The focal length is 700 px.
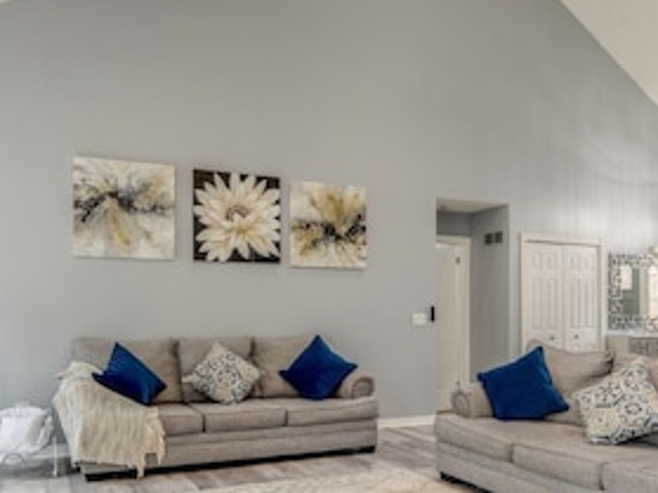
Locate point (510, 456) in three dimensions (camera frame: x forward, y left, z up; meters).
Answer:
(3.65, -0.97, -1.12)

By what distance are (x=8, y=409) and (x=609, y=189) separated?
6.37 metres

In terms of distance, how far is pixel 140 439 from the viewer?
443 cm

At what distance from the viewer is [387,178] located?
6.51 metres

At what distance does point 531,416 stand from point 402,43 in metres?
3.94

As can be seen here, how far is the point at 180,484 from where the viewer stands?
4.35m

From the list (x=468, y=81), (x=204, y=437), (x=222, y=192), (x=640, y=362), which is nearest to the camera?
(x=640, y=362)

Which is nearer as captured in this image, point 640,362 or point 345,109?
point 640,362

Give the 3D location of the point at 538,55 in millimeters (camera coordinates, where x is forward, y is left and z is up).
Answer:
(7424, -2213, 1987)

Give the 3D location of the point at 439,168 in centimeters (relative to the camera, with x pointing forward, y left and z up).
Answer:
(678, -108, 73)

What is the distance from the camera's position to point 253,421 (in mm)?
4846

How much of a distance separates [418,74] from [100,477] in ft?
14.7

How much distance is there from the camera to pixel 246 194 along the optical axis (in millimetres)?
5887

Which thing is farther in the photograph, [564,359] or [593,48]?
[593,48]

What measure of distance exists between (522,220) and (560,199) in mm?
579

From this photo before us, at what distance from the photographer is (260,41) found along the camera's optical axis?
20.0 feet

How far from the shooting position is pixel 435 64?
6829 mm

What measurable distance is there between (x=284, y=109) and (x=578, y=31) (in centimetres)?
368

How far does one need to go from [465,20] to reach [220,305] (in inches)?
147

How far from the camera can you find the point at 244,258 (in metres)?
5.84

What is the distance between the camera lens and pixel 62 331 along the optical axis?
17.2 ft

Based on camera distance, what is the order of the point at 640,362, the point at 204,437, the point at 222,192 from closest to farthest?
the point at 640,362, the point at 204,437, the point at 222,192

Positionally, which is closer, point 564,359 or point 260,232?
point 564,359
